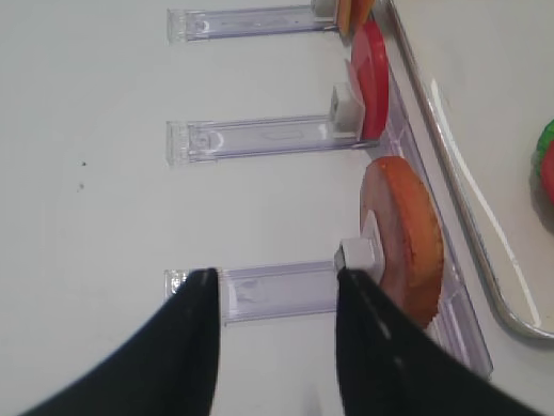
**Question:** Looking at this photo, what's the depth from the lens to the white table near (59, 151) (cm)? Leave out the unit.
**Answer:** 39.6

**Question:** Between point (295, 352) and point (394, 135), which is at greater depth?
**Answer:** point (394, 135)

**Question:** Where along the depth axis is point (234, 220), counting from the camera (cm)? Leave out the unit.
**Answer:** 36.1

